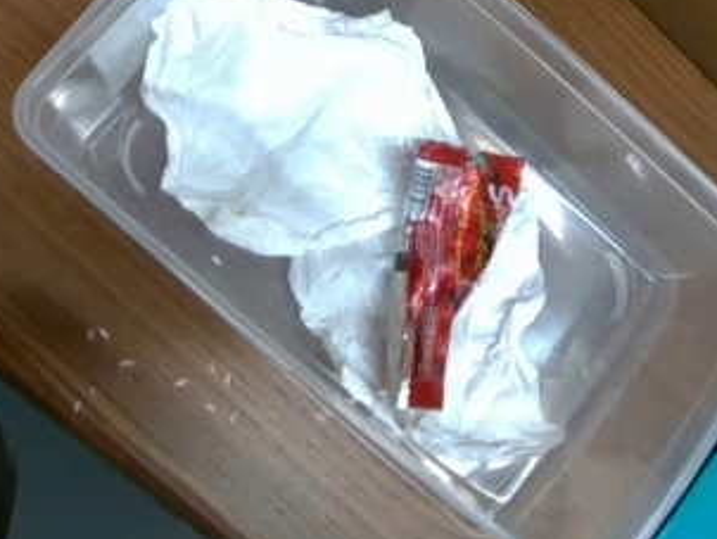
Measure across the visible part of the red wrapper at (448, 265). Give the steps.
Actual span ≈ 13.2 cm
Endpoints: (421, 406), (470, 152)
Span in the image = sqrt((470 - 421)^2 + (406 - 152)^2) = 259 px
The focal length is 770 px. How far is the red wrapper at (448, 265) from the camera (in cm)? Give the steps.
Depth = focal length * actual span / span in the image = 770 * 13.2 / 259 = 39.2 cm
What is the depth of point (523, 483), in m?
0.420
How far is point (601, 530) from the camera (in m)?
0.338
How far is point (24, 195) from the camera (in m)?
0.391
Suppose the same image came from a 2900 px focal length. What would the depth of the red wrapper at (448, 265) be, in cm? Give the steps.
Depth = focal length * actual span / span in the image = 2900 * 13.2 / 259 = 147.8 cm
